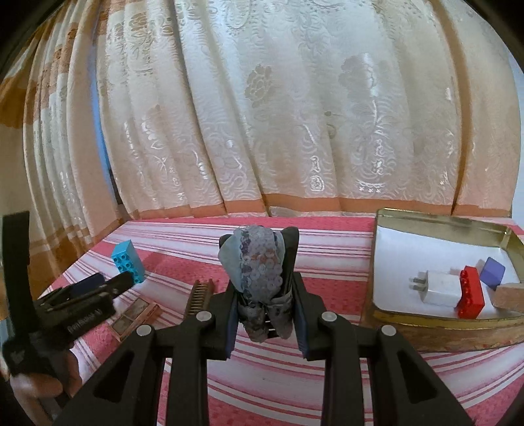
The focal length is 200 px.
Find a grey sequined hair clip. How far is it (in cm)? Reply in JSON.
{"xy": [259, 275], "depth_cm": 8.9}
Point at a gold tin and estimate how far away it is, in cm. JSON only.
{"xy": [386, 314], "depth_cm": 12.1}
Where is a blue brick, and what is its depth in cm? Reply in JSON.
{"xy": [127, 262], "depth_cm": 25.5}
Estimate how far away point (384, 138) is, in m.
0.274
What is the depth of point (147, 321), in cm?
20.0
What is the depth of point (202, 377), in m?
0.047
